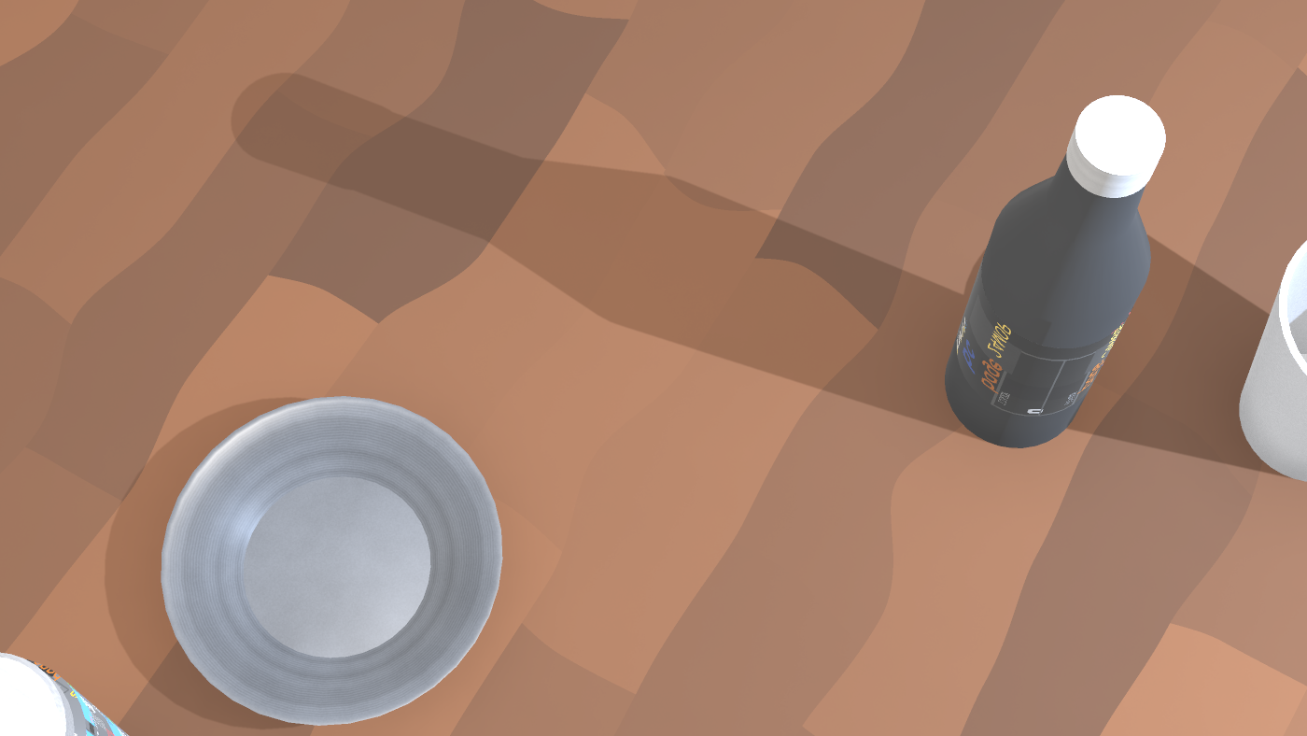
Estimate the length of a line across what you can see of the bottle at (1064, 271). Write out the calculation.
Actual size ≈ 5.8 cm
Opposite edges: (991, 235), (1133, 306)
Size in pixels = √((1133 − 991)² + (306 − 235)²) = 159 px
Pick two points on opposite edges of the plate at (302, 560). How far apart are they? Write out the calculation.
Actual size ≈ 14.0 cm
Opposite edges: (161, 560), (501, 560)
Size in pixels = 501 − 161 = 340 px
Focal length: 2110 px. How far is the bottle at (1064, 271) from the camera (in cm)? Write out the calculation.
Depth = focal length × actual size / size in pixels = 2110 × 5.8 / 159 = 77.0 cm
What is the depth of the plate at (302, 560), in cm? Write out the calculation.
Depth = focal length × actual size / size in pixels = 2110 × 14.0 / 340 = 86.9 cm
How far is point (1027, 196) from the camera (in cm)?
77.7
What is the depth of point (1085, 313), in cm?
77.6
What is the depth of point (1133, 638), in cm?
87.9
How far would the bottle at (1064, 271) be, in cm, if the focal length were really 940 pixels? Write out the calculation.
Depth = focal length × actual size / size in pixels = 940 × 5.8 / 159 = 34.3 cm
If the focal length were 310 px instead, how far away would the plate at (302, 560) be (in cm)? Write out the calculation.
Depth = focal length × actual size / size in pixels = 310 × 14.0 / 340 = 12.8 cm
